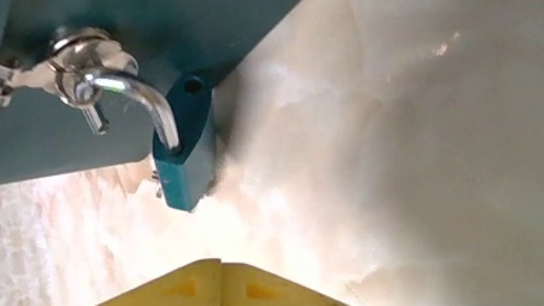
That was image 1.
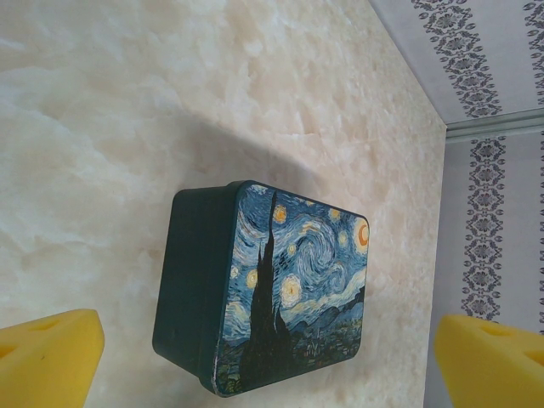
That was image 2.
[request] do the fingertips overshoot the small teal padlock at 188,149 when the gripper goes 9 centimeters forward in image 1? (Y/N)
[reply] Y
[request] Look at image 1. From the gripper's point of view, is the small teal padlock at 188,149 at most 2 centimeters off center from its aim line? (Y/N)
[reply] Y
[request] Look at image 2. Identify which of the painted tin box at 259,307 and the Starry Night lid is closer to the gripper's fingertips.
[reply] The painted tin box
